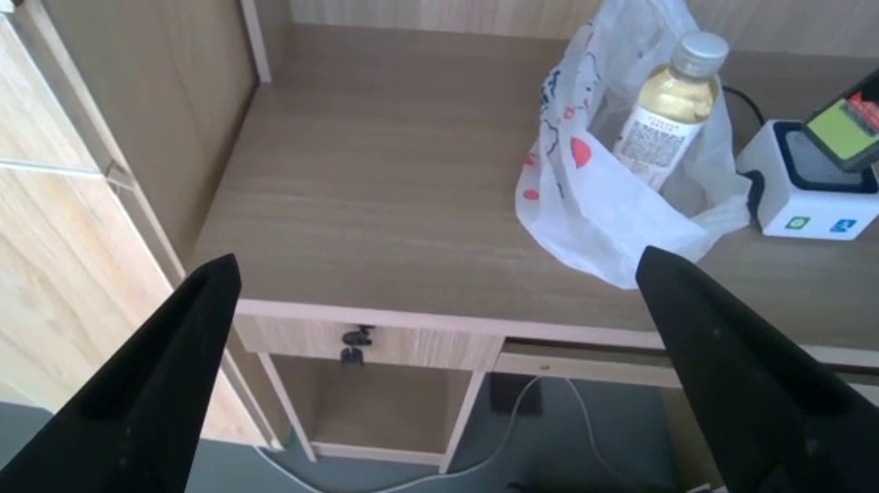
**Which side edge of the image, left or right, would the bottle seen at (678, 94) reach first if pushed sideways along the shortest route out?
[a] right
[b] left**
[a] right

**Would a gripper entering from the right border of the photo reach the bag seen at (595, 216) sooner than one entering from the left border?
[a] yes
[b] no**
[a] yes

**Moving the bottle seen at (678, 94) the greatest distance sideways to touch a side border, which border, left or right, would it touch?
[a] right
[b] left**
[b] left

